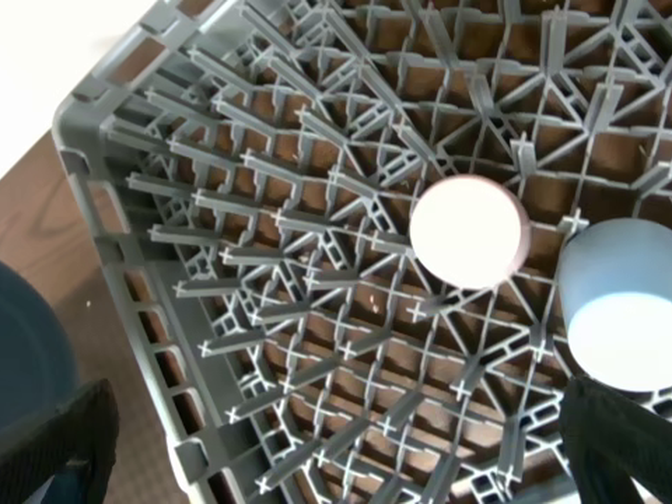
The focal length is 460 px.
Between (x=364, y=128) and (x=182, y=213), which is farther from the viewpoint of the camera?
(x=182, y=213)

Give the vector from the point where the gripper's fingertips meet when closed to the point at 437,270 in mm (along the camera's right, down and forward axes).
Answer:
(55, -24, 156)

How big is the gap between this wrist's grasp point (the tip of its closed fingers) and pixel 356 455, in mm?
319

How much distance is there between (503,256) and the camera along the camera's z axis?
23.4 centimetres

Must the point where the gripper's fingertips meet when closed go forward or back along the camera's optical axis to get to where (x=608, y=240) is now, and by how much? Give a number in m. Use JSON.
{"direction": "forward", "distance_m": 0.163}

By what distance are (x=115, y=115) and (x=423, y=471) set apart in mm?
430

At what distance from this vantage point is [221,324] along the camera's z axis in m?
0.434

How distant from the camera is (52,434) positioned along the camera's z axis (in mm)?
73

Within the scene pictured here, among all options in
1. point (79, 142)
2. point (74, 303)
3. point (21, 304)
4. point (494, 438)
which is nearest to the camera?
point (21, 304)

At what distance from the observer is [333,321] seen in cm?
37.8

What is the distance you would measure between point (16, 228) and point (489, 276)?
614 mm

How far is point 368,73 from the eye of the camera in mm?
366

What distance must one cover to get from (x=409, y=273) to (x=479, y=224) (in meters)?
0.137

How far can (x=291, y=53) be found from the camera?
0.408m

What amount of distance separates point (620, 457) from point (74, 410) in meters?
0.091

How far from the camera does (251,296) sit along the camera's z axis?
16.62 inches

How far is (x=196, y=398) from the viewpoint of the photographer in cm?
38.2

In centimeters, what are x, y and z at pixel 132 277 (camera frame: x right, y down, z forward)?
(-18.4, 2.3, 41.2)

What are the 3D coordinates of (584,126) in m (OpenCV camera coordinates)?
(0.174, -0.088, 0.313)

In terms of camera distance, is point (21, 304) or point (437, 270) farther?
point (21, 304)

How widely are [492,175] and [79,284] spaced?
1.564ft

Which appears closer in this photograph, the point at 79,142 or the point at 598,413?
the point at 598,413

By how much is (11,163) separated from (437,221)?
23.80 inches

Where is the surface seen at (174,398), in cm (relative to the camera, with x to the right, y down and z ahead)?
(-13.6, 12.4, 38.5)

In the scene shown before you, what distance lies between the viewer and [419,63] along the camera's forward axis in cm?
36.2

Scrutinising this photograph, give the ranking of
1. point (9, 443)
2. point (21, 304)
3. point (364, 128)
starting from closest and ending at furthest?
1. point (9, 443)
2. point (21, 304)
3. point (364, 128)

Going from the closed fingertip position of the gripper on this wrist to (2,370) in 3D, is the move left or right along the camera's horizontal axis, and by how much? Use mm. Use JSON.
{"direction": "left", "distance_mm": 199}
